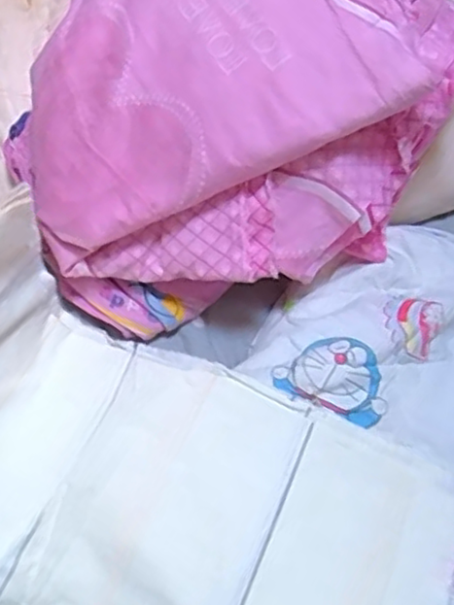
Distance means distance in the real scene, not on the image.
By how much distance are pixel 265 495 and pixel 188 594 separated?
10.3 centimetres

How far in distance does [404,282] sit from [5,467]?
17.28 inches

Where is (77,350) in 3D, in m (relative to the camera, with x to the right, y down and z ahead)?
(-0.161, 0.050, 0.731)

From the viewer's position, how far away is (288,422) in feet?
2.10

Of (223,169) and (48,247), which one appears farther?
(48,247)

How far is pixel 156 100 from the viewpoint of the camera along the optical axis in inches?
25.95

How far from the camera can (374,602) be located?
0.58 metres

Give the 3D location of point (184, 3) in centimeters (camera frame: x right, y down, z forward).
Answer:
(-4.3, -29.8, 64.9)

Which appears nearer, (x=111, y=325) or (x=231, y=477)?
(x=231, y=477)

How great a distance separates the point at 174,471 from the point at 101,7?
470mm

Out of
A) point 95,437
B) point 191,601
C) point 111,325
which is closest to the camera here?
point 191,601

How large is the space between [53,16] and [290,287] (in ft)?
1.96

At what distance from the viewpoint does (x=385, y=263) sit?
0.72 meters

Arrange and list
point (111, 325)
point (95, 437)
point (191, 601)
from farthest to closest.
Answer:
1. point (111, 325)
2. point (95, 437)
3. point (191, 601)

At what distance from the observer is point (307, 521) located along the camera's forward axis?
2.001 feet

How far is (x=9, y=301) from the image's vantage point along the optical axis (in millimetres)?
661

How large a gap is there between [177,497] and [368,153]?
1.229 feet

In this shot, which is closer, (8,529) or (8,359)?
(8,529)

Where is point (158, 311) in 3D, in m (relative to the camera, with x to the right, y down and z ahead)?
(-0.076, 0.009, 0.752)

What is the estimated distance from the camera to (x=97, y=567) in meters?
0.61

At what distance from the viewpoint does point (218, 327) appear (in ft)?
2.56

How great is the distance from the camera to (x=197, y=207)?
2.255 ft

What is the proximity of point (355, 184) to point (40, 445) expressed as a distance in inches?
15.55
